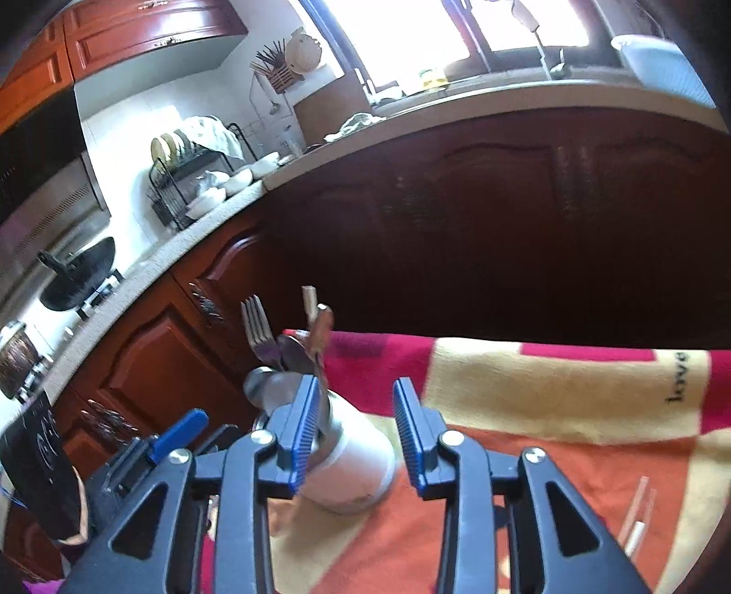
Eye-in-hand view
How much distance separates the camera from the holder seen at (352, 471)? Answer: I'd estimate 20.4cm.
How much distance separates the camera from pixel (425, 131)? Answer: I'd estimate 46.3cm.
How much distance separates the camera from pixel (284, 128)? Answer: I'd estimate 104.5cm.
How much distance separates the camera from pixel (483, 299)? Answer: I'd estimate 67.1cm.
